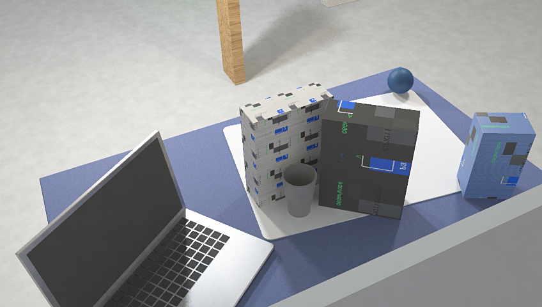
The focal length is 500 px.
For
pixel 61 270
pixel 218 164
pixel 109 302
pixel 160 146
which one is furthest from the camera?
pixel 218 164

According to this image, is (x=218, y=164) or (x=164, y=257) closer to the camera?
(x=164, y=257)

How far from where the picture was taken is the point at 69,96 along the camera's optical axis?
2679 millimetres

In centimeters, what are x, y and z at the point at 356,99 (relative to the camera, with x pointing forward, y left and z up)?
(130.1, -22.3, 14.0)

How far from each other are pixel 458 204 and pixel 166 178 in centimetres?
58.0

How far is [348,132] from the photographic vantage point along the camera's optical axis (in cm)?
87.6

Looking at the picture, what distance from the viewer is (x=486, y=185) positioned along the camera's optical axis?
0.992m

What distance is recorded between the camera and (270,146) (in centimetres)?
93.1

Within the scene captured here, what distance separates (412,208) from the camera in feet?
3.302

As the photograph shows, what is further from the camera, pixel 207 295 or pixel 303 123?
pixel 303 123

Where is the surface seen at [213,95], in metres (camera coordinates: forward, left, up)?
(2.639, 0.304, 0.304)

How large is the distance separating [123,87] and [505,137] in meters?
2.212

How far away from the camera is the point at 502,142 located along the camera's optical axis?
0.921m

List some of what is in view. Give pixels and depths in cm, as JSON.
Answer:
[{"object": "cup", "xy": [299, 194], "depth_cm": 94.0}, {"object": "box", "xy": [495, 155], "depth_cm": 94.1}, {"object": "laptop", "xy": [141, 244], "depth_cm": 91.3}, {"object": "ball", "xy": [400, 80], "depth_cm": 126.3}]

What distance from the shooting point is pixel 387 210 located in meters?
0.972

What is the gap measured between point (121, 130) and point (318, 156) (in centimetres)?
164.4

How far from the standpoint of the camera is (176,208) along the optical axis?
0.982 metres

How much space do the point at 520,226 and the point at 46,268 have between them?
63.3cm
